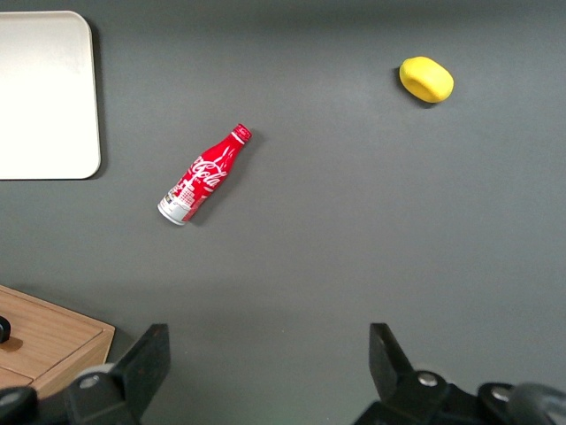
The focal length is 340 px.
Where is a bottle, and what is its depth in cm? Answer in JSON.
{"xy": [210, 167], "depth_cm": 52.2}
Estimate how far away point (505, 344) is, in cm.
59.0
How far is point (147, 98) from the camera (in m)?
0.56
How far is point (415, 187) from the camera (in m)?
0.56
